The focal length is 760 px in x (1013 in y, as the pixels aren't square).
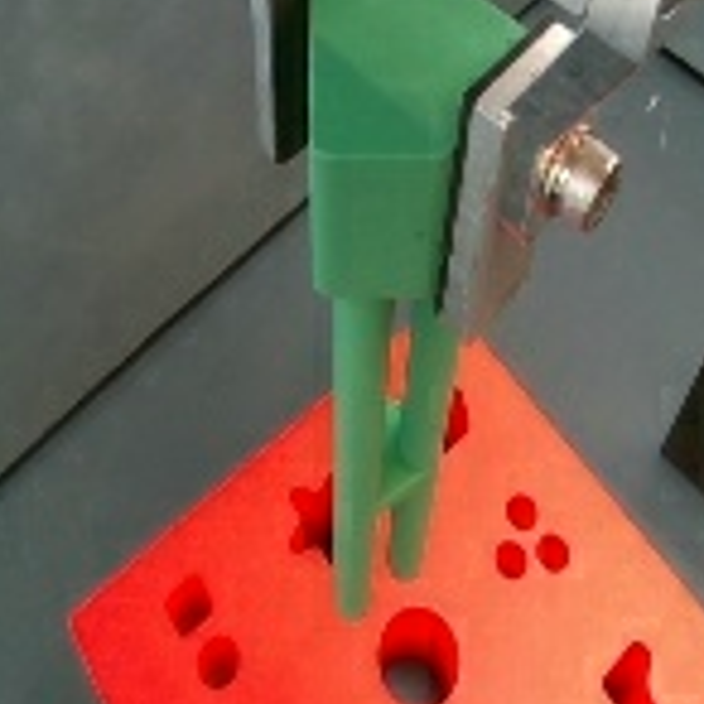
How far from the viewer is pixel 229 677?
1.141 ft

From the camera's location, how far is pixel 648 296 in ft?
1.58

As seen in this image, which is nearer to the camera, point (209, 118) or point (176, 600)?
point (176, 600)

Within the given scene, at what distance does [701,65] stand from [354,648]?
1.455 ft

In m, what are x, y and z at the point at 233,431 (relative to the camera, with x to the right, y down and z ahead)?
(-0.068, 0.034, 0.435)

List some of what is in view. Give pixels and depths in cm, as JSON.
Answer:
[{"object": "red block", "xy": [465, 696], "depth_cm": 32.0}]

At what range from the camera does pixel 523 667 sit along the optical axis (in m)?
0.33

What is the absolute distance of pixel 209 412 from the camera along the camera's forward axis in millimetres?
442

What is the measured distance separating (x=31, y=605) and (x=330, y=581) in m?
0.17

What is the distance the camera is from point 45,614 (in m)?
0.39

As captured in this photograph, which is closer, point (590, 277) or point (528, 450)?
point (528, 450)

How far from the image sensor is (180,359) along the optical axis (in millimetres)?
458

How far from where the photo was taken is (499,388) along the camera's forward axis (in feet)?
1.28

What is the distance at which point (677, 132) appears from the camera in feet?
1.81

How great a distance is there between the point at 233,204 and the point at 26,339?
142mm

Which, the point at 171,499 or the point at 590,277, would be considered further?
the point at 590,277

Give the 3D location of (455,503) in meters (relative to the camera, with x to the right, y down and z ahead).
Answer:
(0.049, 0.054, 0.361)

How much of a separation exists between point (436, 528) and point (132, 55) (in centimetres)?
26.7
